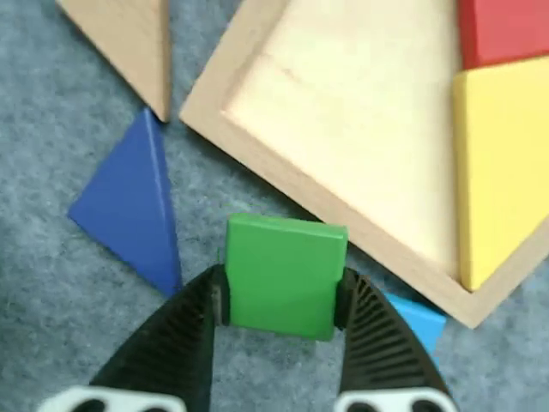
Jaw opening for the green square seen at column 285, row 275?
34 millimeters
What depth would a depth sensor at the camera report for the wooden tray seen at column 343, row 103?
121 millimeters
